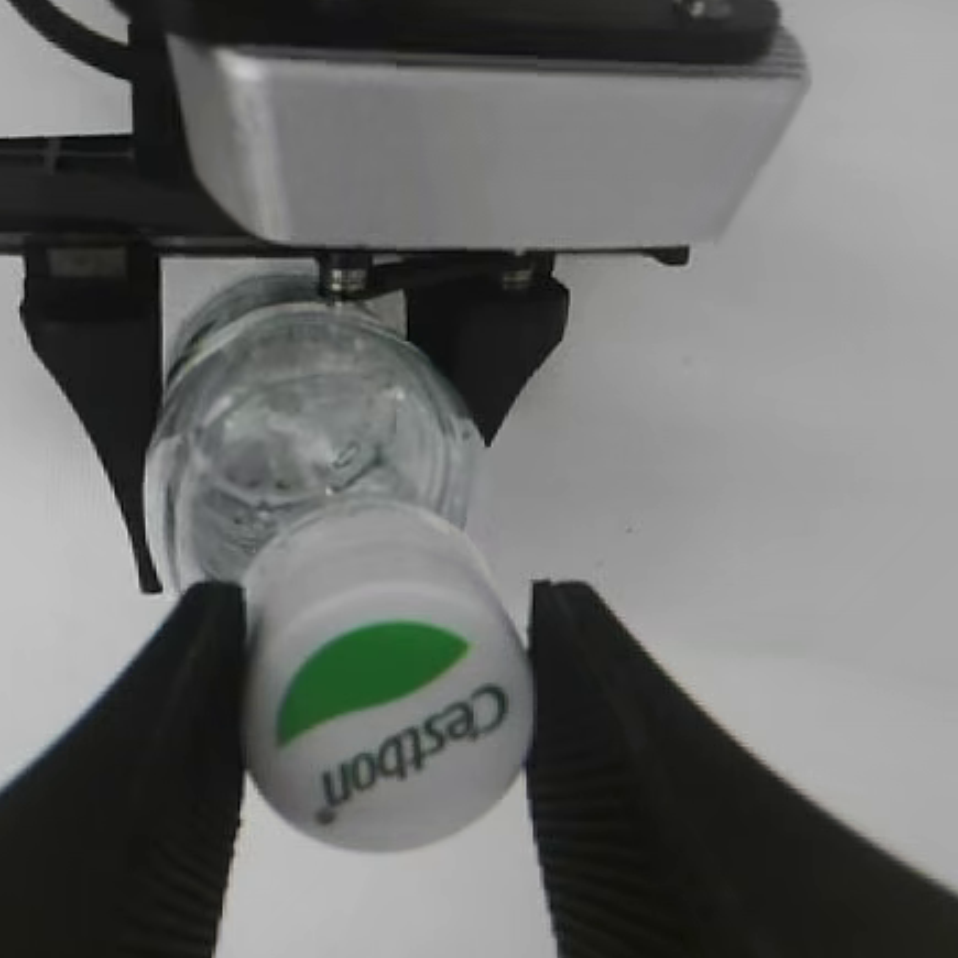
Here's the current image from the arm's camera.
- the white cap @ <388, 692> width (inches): 1.1
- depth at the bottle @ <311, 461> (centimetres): 16.9
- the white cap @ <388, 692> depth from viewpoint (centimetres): 11.1
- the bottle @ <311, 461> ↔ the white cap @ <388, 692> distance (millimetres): 64
